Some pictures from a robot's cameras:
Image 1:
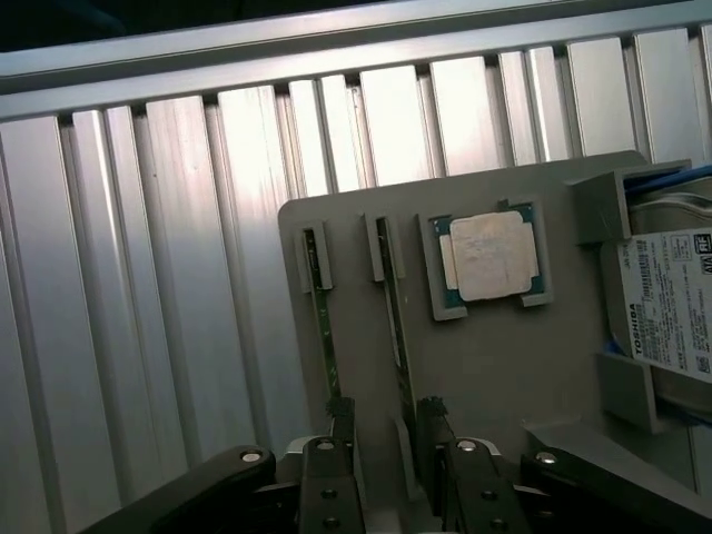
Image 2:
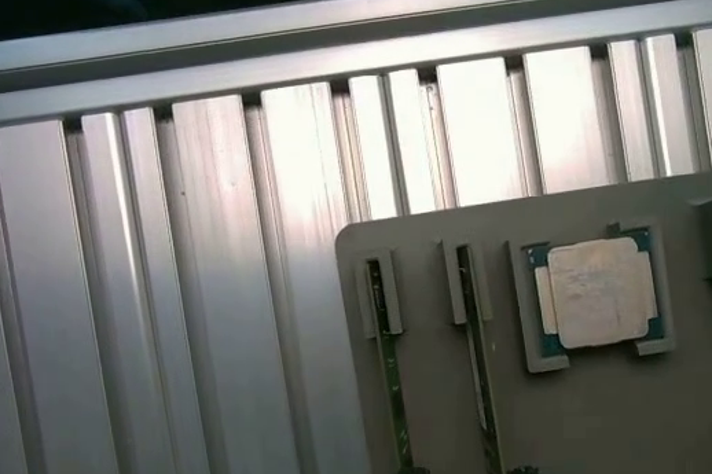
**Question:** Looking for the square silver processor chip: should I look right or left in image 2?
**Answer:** Right.

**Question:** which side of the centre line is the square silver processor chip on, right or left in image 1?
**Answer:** Right.

